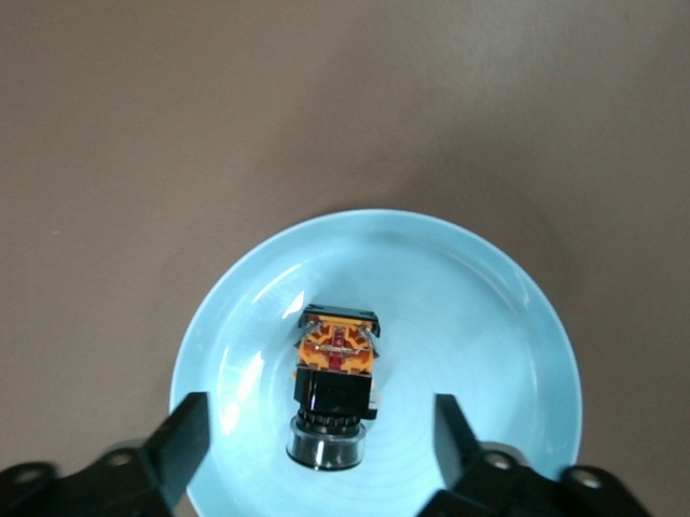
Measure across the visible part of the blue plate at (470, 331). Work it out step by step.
Physical size: about 17.7 cm
Edge pixels: (177, 363), (575, 363)
Size in pixels = 575 - 177 = 398 px
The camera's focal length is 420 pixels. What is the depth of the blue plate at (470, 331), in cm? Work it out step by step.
Depth = focal length * physical size / size in pixels = 420 * 17.7 / 398 = 18.7 cm
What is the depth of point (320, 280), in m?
0.19
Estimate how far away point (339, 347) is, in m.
0.17
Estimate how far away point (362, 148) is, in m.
0.20
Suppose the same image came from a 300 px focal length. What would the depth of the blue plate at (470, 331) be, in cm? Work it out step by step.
Depth = focal length * physical size / size in pixels = 300 * 17.7 / 398 = 13.3 cm
